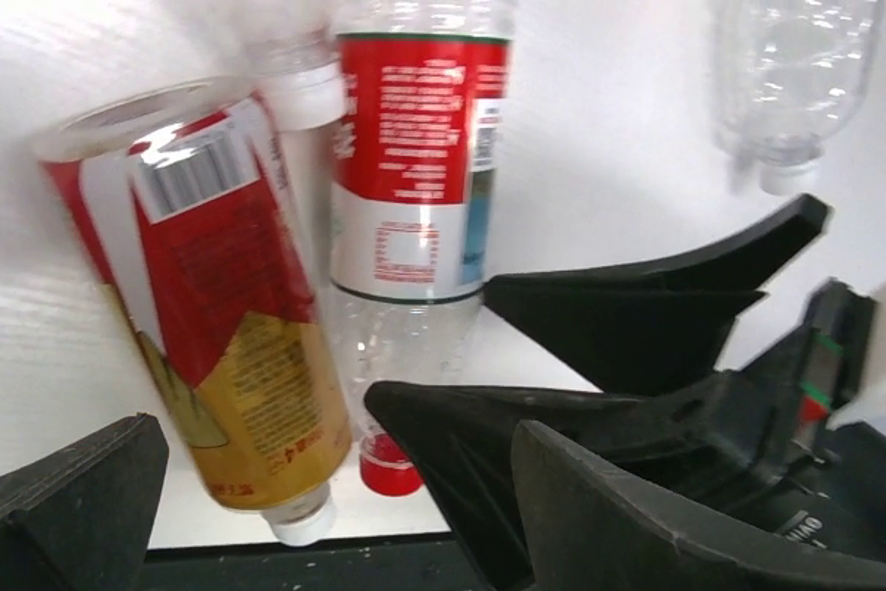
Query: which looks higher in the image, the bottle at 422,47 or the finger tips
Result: the bottle at 422,47
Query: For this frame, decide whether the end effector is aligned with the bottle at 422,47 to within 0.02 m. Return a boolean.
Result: false
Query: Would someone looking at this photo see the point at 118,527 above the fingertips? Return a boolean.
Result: false
